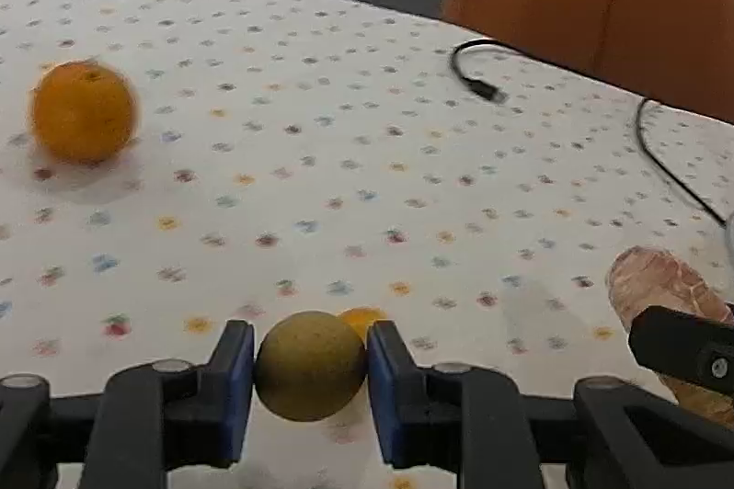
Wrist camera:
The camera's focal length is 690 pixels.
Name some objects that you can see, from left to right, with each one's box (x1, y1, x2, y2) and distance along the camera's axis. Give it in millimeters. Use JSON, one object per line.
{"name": "orange fruit", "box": [29, 61, 137, 164], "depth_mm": 244}
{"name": "yellow fruit", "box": [254, 311, 366, 422], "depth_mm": 135}

